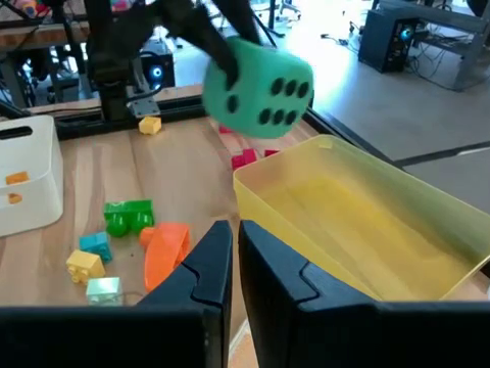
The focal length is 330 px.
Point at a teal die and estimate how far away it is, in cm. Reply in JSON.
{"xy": [261, 106], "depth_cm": 29.4}
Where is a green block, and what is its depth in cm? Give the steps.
Location: (130, 214)
Endpoints: (106, 220), (152, 216)
Span in the image = √((152 - 106)² + (220 - 216)²) = 46 px
Real span ≈ 5.9 cm
Depth = focal length · real span / span in the image = 330 · 5.9 / 46 = 42.3 cm
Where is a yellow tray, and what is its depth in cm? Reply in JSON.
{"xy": [397, 238], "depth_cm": 41.8}
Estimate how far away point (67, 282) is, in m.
0.380
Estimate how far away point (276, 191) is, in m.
0.490
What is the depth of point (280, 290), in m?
0.069
